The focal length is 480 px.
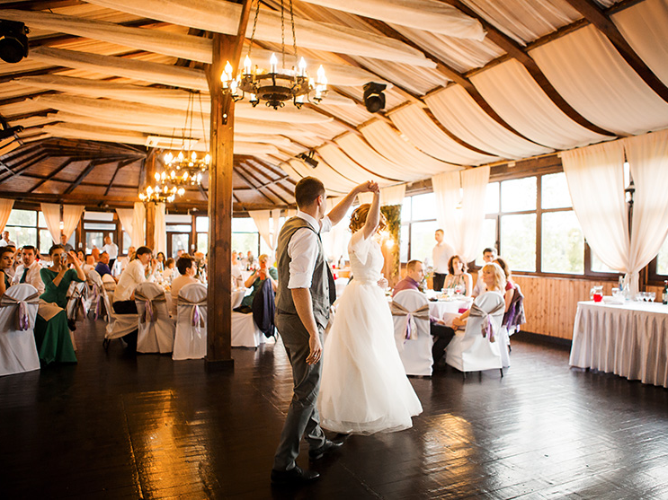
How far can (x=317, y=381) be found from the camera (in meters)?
2.85

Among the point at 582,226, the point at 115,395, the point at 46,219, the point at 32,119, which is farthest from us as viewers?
the point at 46,219

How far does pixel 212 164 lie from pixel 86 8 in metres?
2.55

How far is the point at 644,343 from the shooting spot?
532cm

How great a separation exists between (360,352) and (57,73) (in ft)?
25.3

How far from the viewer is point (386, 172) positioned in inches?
464

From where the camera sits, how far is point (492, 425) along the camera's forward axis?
12.8 ft

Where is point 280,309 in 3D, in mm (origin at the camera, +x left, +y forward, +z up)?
(326, 2904, -361)

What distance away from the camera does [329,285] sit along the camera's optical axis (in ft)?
11.2

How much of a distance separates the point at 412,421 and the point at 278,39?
468cm

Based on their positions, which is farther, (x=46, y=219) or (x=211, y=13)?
(x=46, y=219)

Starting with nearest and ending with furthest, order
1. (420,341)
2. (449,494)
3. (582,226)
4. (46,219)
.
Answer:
1. (449,494)
2. (420,341)
3. (582,226)
4. (46,219)

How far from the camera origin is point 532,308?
8629mm

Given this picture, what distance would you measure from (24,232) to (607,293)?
18104 millimetres

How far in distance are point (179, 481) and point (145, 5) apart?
4.34 meters

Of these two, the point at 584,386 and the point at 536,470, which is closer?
the point at 536,470

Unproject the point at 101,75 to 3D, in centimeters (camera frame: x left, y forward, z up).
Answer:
(430, 894, 323)

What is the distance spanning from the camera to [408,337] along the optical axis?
5.54m

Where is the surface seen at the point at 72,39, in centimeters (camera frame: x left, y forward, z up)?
(376, 696, 303)

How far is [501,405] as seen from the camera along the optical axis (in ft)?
14.7

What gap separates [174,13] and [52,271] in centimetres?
365

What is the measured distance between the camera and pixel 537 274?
8.79m

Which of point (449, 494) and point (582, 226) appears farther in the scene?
point (582, 226)
